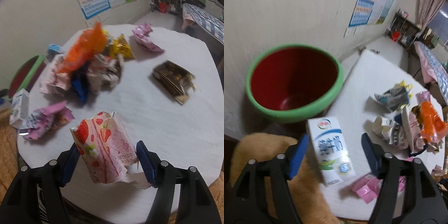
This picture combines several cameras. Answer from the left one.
[request] What's the torn pink strawberry biscuit wrapper at (104, 143)'s width? Measure in centimeters.
[reply] Approx. 5.0 centimetres
[request] Does the torn pink strawberry biscuit wrapper at (104, 143) or the brown packet at (172, 80) sit farther from the camera?
[reply] The brown packet
